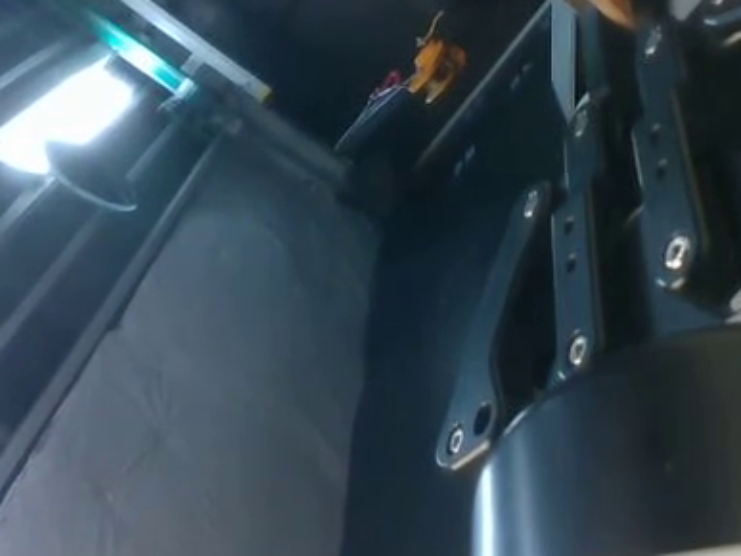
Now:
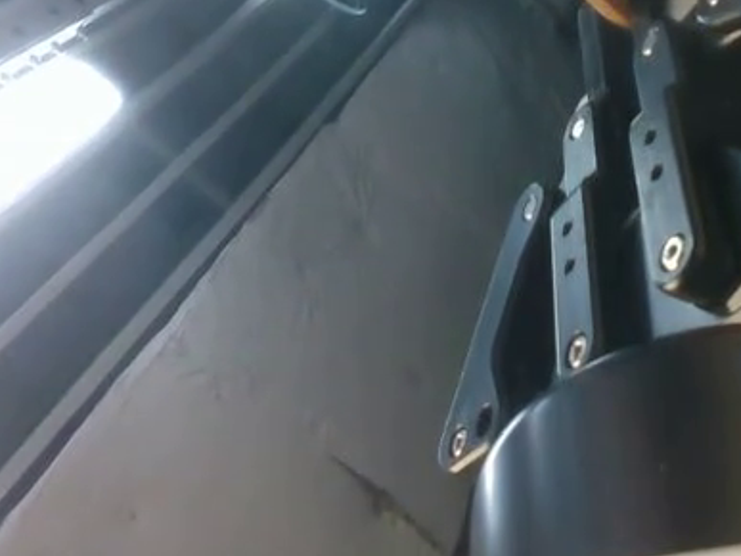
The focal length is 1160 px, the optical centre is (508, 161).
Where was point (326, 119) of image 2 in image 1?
[108, 327]
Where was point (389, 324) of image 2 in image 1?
[206, 538]
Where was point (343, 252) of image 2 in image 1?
[145, 467]
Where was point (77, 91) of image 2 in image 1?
out of view
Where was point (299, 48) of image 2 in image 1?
[69, 256]
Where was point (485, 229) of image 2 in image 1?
[294, 414]
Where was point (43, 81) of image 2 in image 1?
out of view
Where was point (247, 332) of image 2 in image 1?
out of view
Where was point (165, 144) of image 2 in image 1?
out of view
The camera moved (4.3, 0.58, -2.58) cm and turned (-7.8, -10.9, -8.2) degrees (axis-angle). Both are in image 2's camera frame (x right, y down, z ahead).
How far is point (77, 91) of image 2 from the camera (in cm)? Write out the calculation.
Match in image 1: out of view, so can't triangulate
Estimated depth ≈ 255.3 cm
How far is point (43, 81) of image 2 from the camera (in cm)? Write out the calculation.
Match in image 1: out of view, so can't triangulate
Estimated depth ≈ 248.2 cm
